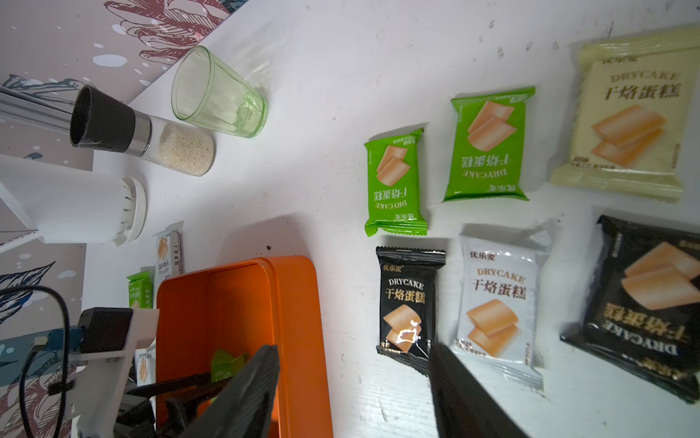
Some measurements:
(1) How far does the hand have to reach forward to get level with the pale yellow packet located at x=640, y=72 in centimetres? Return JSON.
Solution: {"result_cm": 9.7}
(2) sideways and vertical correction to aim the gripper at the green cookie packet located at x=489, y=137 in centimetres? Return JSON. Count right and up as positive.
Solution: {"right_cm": 9.7, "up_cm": 5.7}
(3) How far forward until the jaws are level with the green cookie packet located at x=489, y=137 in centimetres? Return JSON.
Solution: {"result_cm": 11.5}
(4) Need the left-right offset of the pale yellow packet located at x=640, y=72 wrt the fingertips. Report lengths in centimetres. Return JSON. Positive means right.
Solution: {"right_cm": 16.4}
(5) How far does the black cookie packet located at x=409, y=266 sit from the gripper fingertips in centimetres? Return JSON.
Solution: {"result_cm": 10.6}
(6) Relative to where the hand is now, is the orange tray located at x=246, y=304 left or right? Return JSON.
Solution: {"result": "left"}
